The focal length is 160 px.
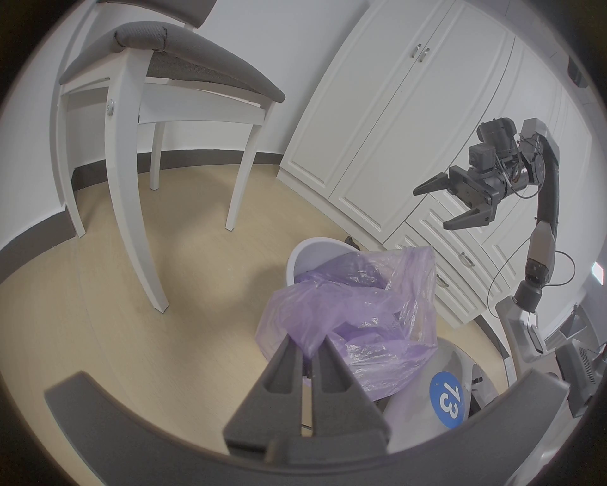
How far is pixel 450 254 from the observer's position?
0.664 meters

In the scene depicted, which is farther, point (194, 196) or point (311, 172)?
point (311, 172)

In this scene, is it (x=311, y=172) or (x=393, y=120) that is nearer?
(x=393, y=120)

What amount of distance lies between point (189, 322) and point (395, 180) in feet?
3.095

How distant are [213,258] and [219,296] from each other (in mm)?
125

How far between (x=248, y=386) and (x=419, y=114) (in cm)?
112.7

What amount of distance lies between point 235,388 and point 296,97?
143.0 cm

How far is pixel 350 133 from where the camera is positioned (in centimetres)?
72.7

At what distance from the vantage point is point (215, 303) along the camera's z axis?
0.354 m

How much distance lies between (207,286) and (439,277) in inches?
41.08

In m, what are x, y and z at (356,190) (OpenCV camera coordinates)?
(0.282, -0.287, 0.825)

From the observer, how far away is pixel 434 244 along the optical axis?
69.5 centimetres

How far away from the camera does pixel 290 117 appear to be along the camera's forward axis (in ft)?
3.259

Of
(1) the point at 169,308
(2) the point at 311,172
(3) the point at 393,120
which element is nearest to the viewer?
(1) the point at 169,308

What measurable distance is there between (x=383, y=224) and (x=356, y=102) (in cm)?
65.4

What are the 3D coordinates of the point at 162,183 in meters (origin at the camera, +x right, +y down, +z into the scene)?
(-0.579, -0.250, 0.527)

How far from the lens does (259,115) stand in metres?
0.298

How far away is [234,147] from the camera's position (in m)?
0.850

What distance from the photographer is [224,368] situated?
0.265 meters

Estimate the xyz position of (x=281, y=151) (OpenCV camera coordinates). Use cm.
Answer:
(-17.1, -74.3, 120.9)

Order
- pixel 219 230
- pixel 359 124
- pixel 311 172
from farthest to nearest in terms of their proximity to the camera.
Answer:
pixel 311 172 > pixel 359 124 > pixel 219 230

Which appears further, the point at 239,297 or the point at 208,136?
the point at 208,136

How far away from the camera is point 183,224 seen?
45.7 centimetres
